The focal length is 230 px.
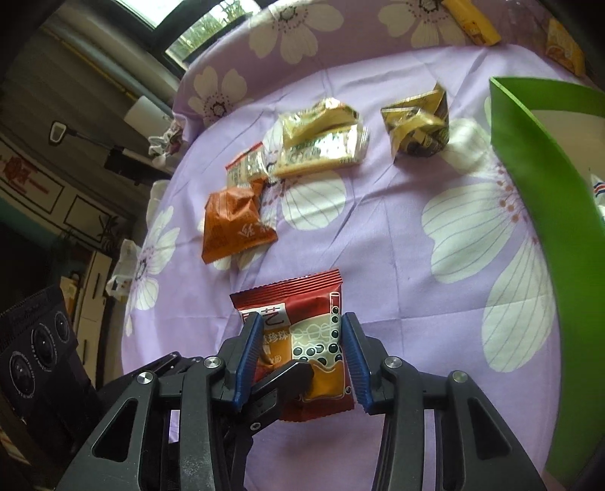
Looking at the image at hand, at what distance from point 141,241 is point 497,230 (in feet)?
6.86

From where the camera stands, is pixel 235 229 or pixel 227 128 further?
pixel 227 128

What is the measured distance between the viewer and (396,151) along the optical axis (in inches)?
7.07

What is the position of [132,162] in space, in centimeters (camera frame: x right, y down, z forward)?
(-98.2, -56.2, 101.2)

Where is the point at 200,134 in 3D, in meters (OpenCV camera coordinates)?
(-0.296, -0.366, 0.572)

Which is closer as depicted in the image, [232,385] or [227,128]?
[232,385]

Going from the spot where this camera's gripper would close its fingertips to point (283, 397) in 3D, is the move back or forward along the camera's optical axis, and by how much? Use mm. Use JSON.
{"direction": "back", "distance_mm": 41}

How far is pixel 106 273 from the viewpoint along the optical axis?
1.52 meters

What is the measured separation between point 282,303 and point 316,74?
1.508 feet

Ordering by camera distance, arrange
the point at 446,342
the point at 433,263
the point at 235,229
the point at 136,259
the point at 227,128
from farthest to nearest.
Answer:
the point at 136,259, the point at 227,128, the point at 235,229, the point at 433,263, the point at 446,342

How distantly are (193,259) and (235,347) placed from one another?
24.5cm

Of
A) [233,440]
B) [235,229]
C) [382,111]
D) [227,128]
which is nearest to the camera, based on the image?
[233,440]

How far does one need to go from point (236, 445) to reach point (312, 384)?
0.158 ft

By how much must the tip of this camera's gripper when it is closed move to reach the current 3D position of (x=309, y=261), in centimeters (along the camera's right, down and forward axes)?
(0.7, -3.4, 7.0)

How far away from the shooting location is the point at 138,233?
175.6 centimetres

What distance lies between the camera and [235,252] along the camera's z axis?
0.23m

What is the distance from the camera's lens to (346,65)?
326mm

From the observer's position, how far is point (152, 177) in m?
1.13

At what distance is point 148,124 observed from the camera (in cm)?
83.5

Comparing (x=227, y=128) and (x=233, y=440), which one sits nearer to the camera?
(x=233, y=440)

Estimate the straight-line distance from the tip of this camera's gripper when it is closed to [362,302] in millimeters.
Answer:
54

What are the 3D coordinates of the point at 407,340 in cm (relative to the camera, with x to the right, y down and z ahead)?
(6.9, 5.3, 13.3)

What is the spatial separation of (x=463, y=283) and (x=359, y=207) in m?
0.11

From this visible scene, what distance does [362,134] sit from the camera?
0.720ft

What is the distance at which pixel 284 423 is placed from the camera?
0.481 feet

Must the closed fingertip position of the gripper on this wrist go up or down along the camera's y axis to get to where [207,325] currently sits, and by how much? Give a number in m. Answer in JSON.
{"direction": "down", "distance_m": 0.037}

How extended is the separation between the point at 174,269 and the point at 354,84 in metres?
0.40
